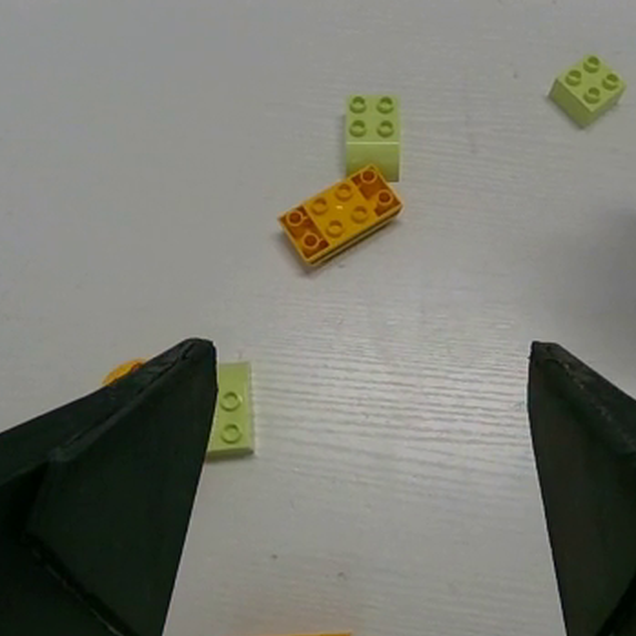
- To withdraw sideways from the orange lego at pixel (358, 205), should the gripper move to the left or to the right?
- right
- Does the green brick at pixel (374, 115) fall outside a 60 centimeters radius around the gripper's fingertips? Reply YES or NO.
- NO
